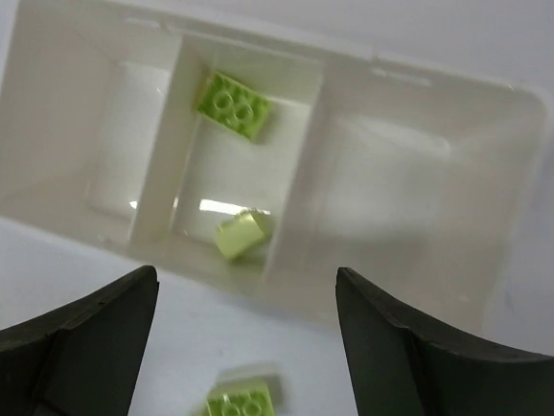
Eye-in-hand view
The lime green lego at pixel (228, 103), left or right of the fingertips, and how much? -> Left by 1.7 centimeters
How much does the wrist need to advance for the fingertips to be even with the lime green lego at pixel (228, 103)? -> 15.2 centimeters
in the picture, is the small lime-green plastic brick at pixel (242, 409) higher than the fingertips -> No
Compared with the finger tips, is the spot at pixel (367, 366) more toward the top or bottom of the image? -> Bottom
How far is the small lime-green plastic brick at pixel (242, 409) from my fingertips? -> 17.0 centimeters
